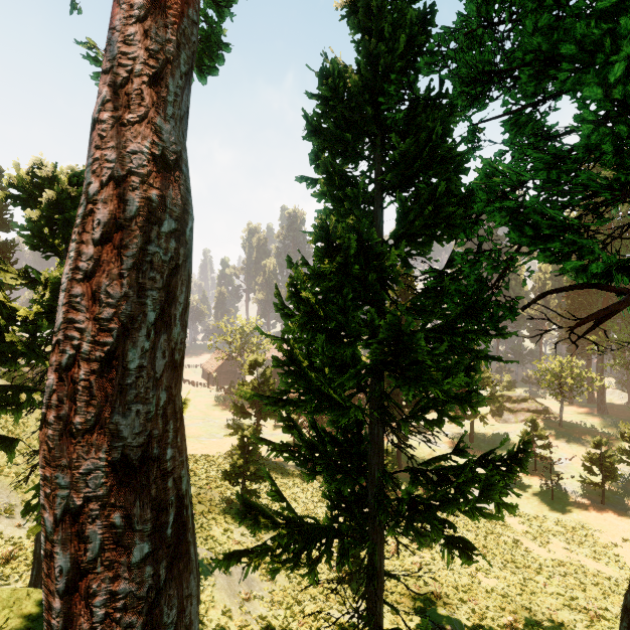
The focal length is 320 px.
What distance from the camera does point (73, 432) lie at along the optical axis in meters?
3.27

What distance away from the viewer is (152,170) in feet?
12.7

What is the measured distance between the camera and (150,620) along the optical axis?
3.38m

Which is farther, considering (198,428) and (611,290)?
(198,428)

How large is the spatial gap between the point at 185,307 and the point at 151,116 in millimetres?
2439

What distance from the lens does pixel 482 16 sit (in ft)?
22.3

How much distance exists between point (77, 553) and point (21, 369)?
29016 mm

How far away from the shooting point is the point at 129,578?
130 inches

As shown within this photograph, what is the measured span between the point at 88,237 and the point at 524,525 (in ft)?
120

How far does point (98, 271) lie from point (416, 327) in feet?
121

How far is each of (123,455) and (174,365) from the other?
1067mm

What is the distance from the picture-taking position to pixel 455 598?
18.0 m

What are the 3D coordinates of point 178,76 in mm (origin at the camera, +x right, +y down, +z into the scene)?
(-1904, -3328, 4456)

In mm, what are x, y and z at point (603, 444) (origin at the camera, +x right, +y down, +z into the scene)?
(26882, 12038, 30295)

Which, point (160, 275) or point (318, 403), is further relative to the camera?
point (318, 403)

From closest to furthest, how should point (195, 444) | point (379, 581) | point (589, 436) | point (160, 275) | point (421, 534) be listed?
point (160, 275) → point (421, 534) → point (379, 581) → point (195, 444) → point (589, 436)

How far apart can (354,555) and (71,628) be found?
20625mm

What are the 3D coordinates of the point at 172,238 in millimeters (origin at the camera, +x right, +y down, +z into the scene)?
(-1752, -950, 3945)

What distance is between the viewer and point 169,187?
3974 millimetres

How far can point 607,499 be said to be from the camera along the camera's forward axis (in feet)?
102

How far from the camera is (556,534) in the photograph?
86.5ft

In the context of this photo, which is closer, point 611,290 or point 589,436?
point 611,290

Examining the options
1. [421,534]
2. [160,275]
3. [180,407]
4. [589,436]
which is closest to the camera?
[160,275]
